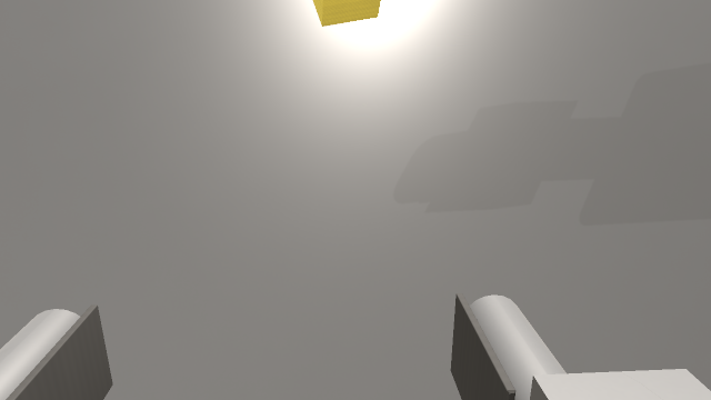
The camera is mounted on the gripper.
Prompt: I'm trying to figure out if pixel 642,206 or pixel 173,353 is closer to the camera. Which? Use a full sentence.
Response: Between pixel 642,206 and pixel 173,353, the one that comes first in depth is pixel 173,353.

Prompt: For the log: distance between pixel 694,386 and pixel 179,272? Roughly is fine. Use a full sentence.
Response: As the crow flies, pixel 694,386 to pixel 179,272 is 15 centimeters.

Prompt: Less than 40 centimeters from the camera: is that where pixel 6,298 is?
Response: yes

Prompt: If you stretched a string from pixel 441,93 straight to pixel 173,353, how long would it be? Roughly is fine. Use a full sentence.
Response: The distance from pixel 441,93 to pixel 173,353 is 15 centimeters.

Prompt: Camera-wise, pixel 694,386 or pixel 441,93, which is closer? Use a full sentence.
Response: Looking at pixel 694,386 and pixel 441,93, the camera sits closer to pixel 694,386.

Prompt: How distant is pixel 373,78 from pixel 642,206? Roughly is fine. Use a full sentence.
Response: A string stretched from pixel 642,206 to pixel 373,78 would measure 13 centimeters.

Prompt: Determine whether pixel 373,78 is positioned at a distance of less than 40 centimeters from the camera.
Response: yes

